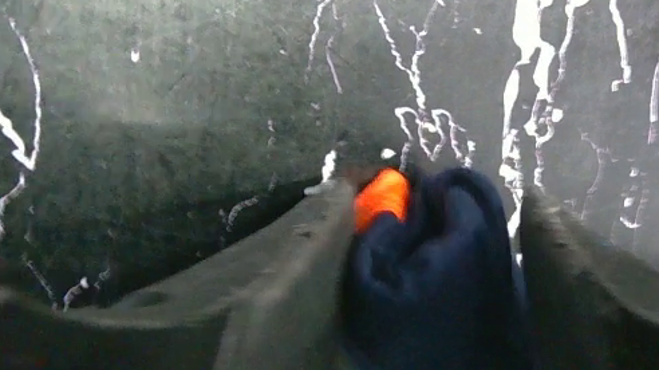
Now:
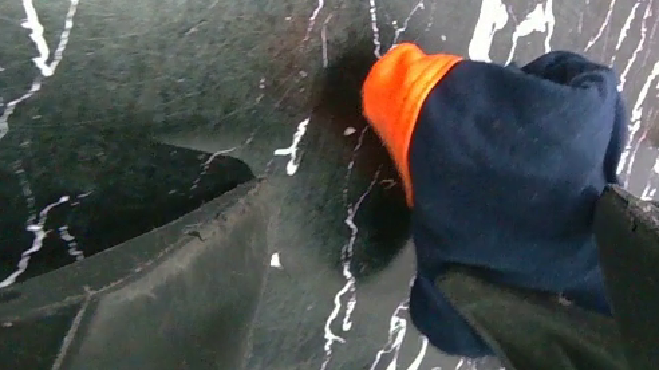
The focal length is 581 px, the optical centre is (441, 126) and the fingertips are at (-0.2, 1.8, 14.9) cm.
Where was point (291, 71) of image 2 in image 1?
[301, 106]
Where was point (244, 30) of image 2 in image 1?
[234, 75]
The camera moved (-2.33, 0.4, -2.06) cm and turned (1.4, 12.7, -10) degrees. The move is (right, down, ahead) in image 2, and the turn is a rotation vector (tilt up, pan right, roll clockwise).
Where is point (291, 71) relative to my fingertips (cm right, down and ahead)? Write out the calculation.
In image 1: (301, 106)
Lens distortion: small
Without the rotation = (301, 106) rotated by (-1.4, -12.7, 10) degrees = (160, 81)
Shift in x = 160 - 291 = -131 px
Pixels from centre = 160 - 441 = -281 px
Depth = (focal length * move right - pixels from centre * move ahead) / shift = (581 * (-2.33) - (-281) * (-2.06)) / (-131) = (-1353.73 - 578.86) / (-131) = -1932.59 / (-131) = 14.8 cm
Right of the camera = (x - centre x) * depth / focal length = (291 - 441) * 14.8 / 581 = -3.8 cm
Down from the camera = (y - centre y) * depth / focal length = (71 - 126) * 14.8 / 581 = -1.4 cm
Offset = (right, down, depth) - fingertips = (-3.8, -1.4, 14.8) - (-0.2, 1.8, 14.9) = (-3.6, -3.2, -0.1) cm
Between the fingers? no
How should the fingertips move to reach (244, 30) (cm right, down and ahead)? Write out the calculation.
In image 1: (234, 75)
Lens distortion: small
Without the rotation = (234, 75) rotated by (-1.4, -12.7, 10) degrees = (88, 33)
Shift in x = 88 - 244 = -156 px
Pixels from centre = 88 - 441 = -353 px
Depth = (focal length * move right - pixels from centre * move ahead) / shift = (581 * (-2.33) - (-353) * (-2.06)) / (-156) = (-1353.73 - 727.18) / (-156) = -2080.91 / (-156) = 13.3 cm
Right of the camera = (x - centre x) * depth / focal length = (244 - 441) * 13.3 / 581 = -4.5 cm
Down from the camera = (y - centre y) * depth / focal length = (30 - 126) * 13.3 / 581 = -2.2 cm
Offset = (right, down, depth) - fingertips = (-4.5, -2.2, 13.3) - (-0.2, 1.8, 14.9) = (-4.3, -4.0, -1.6) cm
Between the fingers? no
